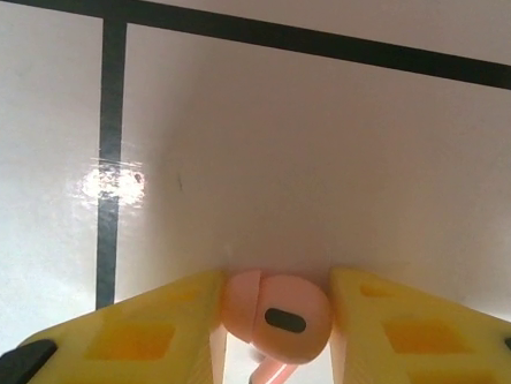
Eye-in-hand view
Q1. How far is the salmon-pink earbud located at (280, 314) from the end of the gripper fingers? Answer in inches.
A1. 0.3 in

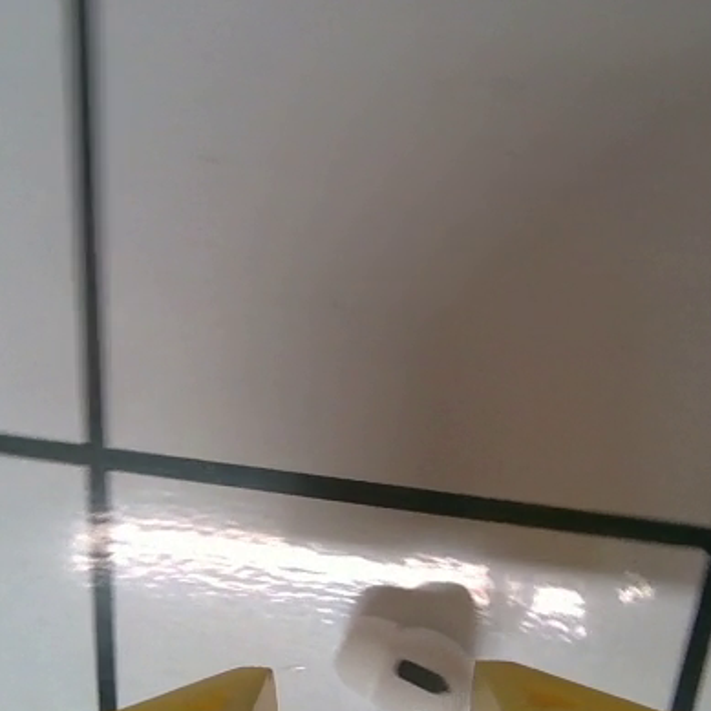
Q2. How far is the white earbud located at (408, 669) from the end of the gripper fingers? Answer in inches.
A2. 0.8 in

